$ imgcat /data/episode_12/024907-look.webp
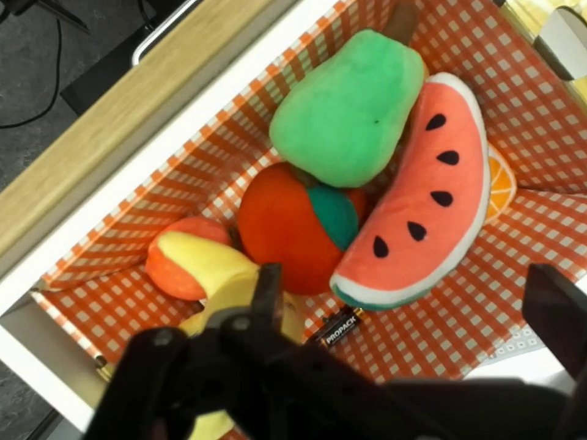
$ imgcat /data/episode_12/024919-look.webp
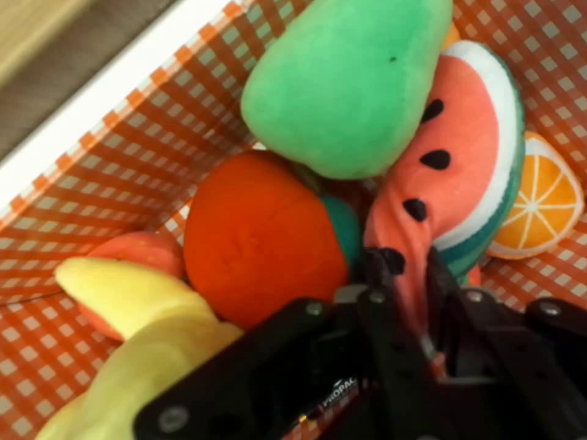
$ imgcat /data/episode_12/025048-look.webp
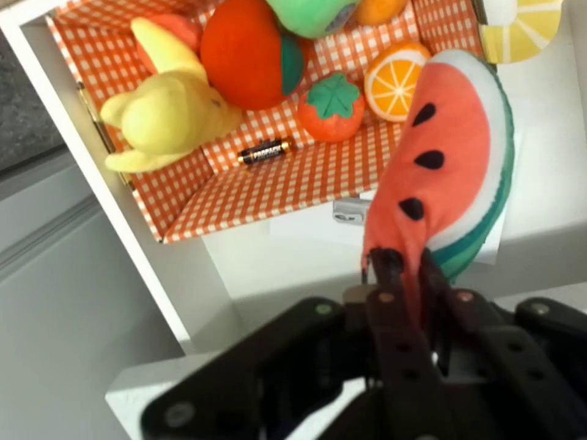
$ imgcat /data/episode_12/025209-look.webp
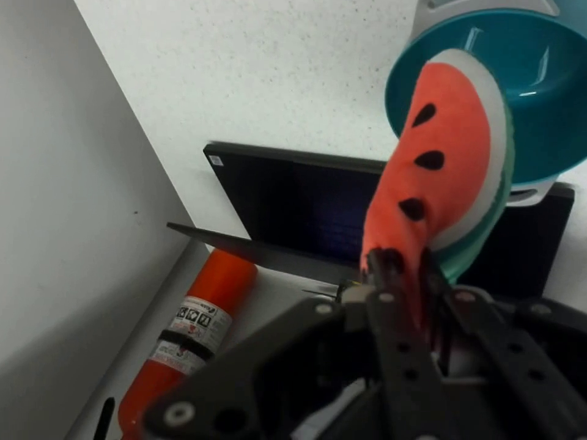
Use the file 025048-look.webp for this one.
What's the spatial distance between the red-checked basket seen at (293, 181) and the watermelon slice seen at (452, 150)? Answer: roughly 20.1 cm
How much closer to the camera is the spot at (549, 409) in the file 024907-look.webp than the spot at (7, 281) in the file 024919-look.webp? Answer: 9.5 cm
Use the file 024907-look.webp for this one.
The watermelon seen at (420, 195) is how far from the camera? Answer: roughly 22.1 cm
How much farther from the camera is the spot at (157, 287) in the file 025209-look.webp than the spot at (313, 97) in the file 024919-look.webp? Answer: 60.8 cm
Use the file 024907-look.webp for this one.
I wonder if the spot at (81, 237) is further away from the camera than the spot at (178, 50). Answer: yep
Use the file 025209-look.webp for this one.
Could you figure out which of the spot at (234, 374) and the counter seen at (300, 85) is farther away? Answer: the counter seen at (300, 85)
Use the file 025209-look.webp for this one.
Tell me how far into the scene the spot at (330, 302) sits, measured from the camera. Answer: roughly 12.3 cm
